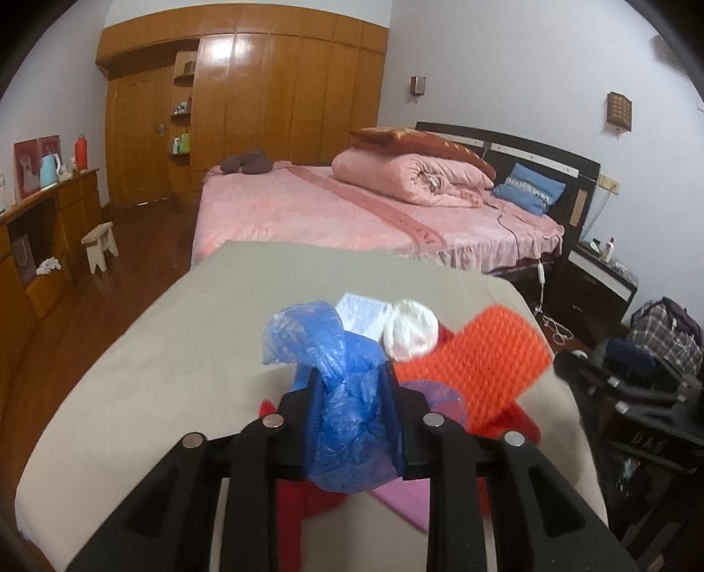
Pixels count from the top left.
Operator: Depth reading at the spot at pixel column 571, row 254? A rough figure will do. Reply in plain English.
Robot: It's about 1.13 m away.
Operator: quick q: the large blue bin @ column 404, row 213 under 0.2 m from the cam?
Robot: I can't find the large blue bin in this picture.
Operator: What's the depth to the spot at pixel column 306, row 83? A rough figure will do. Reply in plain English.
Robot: Close to 2.32 m.
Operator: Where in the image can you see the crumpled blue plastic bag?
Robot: column 343, row 387
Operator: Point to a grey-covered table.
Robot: column 175, row 352
